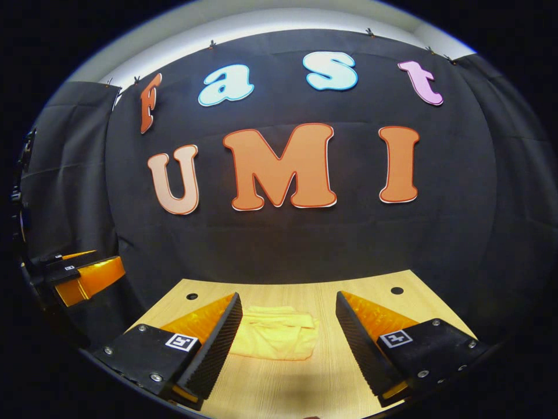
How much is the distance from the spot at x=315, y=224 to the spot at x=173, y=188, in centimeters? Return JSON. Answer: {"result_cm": 60.6}
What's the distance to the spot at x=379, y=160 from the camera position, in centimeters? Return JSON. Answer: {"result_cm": 54.7}
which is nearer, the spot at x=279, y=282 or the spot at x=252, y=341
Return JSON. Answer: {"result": "spot at x=252, y=341"}
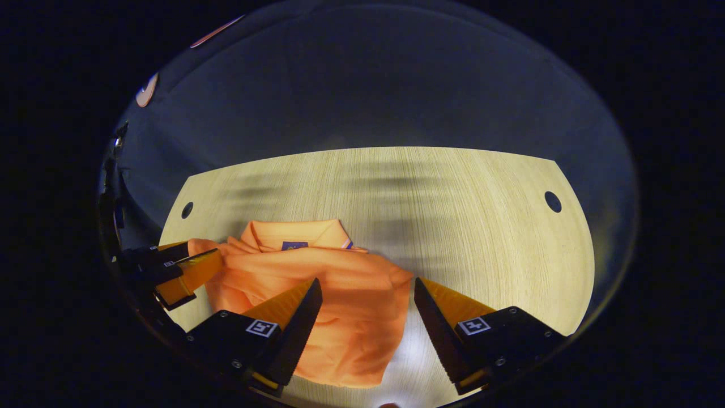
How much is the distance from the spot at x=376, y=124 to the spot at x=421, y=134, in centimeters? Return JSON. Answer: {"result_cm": 8.0}
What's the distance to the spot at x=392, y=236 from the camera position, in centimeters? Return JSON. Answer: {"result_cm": 23.1}
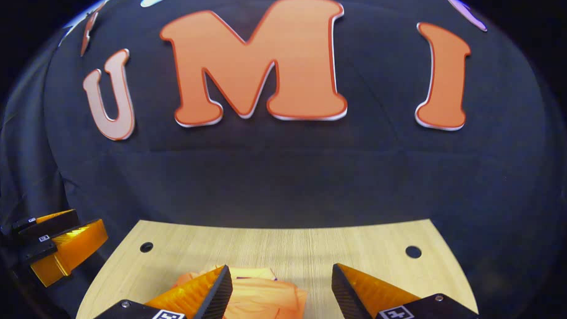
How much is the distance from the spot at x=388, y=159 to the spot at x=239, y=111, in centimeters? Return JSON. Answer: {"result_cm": 34.9}
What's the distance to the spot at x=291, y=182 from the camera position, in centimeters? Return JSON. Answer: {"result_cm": 47.9}
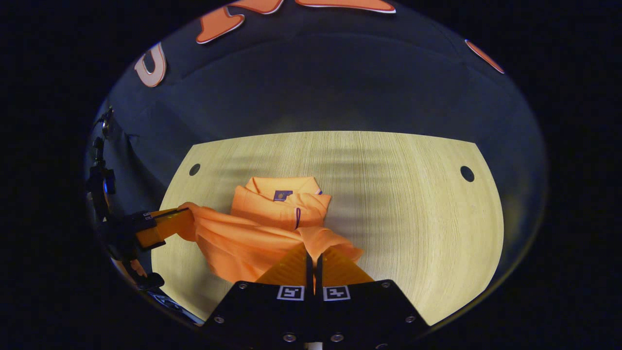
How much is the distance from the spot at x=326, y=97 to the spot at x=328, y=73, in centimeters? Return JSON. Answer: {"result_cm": 7.1}
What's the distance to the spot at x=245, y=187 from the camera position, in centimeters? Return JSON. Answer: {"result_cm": 33.6}
